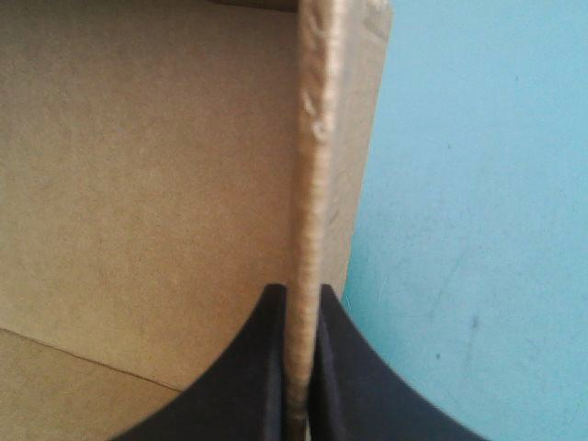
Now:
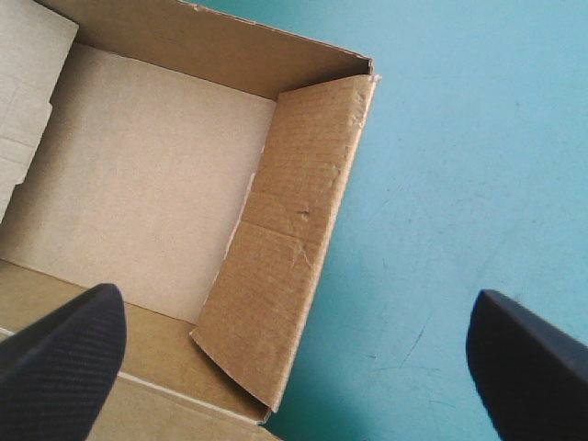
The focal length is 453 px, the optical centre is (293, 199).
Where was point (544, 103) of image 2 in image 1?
[483, 145]
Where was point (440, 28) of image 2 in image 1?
[383, 94]
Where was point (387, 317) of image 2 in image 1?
hidden
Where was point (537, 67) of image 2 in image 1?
[473, 115]
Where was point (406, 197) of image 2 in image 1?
[370, 242]
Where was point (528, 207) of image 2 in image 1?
[482, 239]
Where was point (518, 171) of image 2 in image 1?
[468, 207]
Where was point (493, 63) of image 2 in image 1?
[433, 117]
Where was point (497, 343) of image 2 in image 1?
on the gripper
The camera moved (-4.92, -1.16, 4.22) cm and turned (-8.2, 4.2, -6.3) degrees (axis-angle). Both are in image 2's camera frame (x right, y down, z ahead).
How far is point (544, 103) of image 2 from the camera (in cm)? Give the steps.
Same point in image 1: (483, 145)
Lens distortion: small
Corrected for the turn = (483, 145) rotated by (8.2, -4.2, 6.3) degrees = (457, 100)
Disparity in x = 457 − 544 = -87 px
Pixels from centre = 457 − 293 = 164 px
Depth = (focal length × move right − pixels from centre × move ahead) / disparity = (453 × (-4.92) − 164 × 4.22) / (-87) = (-2228.76 − 692.08) / (-87) = -2920.84 / (-87) = 33.6 cm
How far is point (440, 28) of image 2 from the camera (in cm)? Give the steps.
Same point in image 1: (383, 94)
Lens distortion: small
Corrected for the turn = (383, 94) rotated by (8.2, -4.2, 6.3) degrees = (367, 34)
Disparity in x = 367 − 440 = -73 px
Pixels from centre = 367 − 293 = 74 px
Depth = (focal length × move right − pixels from centre × move ahead) / disparity = (453 × (-4.92) − 74 × 4.22) / (-73) = (-2228.76 − 312.28) / (-73) = -2541.04 / (-73) = 34.8 cm
